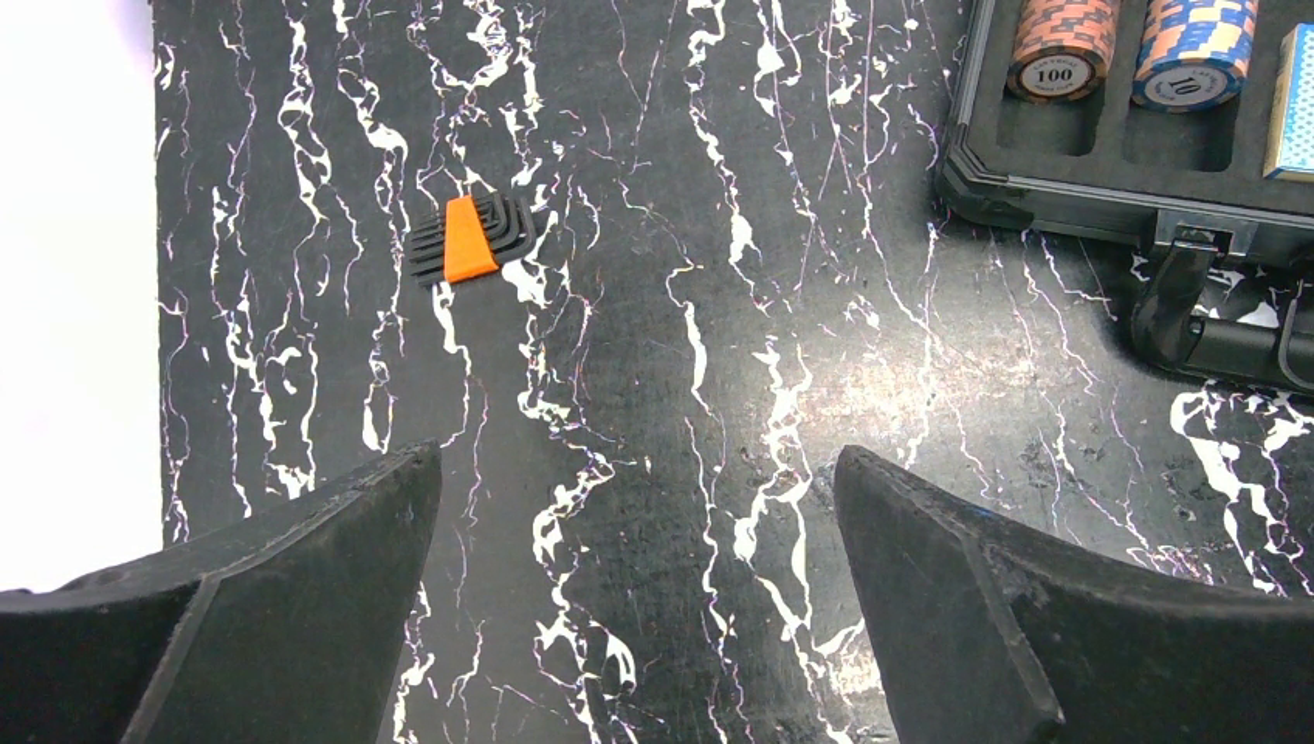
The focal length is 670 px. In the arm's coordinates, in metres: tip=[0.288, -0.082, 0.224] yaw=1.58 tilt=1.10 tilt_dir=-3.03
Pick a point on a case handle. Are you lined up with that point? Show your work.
Case handle: pixel (1240, 352)
Spot straight below the gripper: (716, 496)
Gap right in the image: about 0.236 m
Gap up in the image: about 0.059 m
Image right, in the arm's axes = (cos(yaw), sin(yaw)) = (cos(1.58), sin(1.58)) = (-0.009, 1.000)
Image up, in the arm's axes = (-sin(yaw), cos(yaw)) = (-1.000, -0.009)
Move = gap right * image right + gap up * image up = 0.236 * (-0.009, 1.000) + 0.059 * (-1.000, -0.009) = (-0.061, 0.235) m
New position = tip + move = (0.288, -0.082) + (-0.061, 0.235) = (0.227, 0.153) m
Length of the move = sqrt((-0.061)^2 + 0.235^2) = 0.243 m
Lined up (within 0.02 m)? 0.243 >= 0.02, so no
